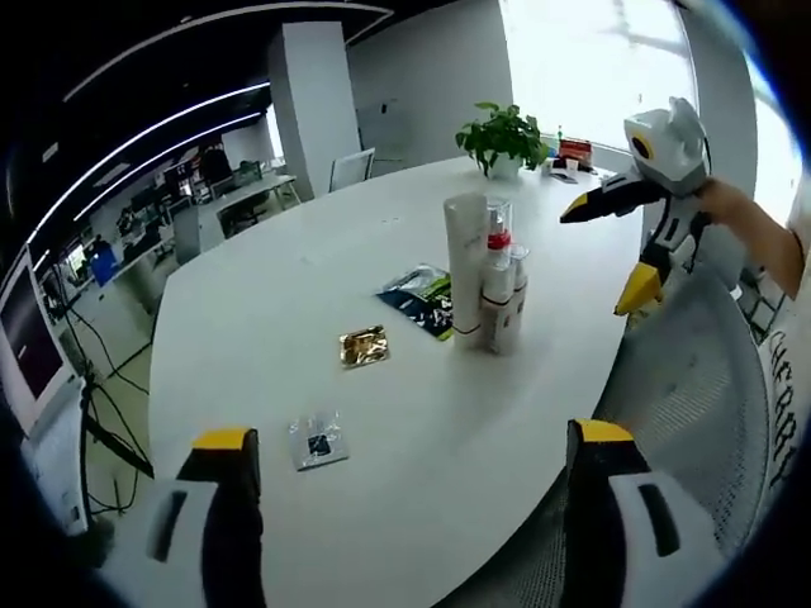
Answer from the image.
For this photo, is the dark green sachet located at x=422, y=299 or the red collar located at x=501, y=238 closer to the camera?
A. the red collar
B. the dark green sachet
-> A. the red collar
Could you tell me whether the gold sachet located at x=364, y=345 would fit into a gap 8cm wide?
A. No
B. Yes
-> B. Yes
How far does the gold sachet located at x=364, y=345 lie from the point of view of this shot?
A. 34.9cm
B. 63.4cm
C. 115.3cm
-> A. 34.9cm
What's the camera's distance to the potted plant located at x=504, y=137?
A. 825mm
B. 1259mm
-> A. 825mm
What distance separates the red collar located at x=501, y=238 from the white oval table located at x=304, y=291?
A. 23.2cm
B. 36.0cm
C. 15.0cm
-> B. 36.0cm
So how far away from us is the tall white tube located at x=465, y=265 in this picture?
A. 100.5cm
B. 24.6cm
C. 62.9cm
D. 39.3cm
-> B. 24.6cm
